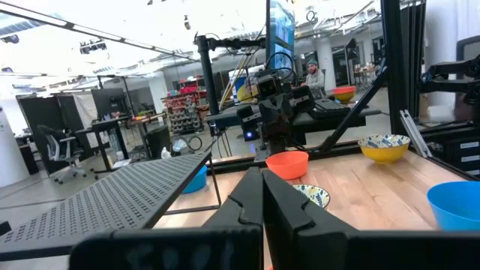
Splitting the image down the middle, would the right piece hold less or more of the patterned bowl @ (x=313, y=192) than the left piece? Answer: More.
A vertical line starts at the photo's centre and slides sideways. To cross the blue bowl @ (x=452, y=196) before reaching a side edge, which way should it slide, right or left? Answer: Right.
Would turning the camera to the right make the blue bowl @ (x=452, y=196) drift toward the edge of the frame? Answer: No.
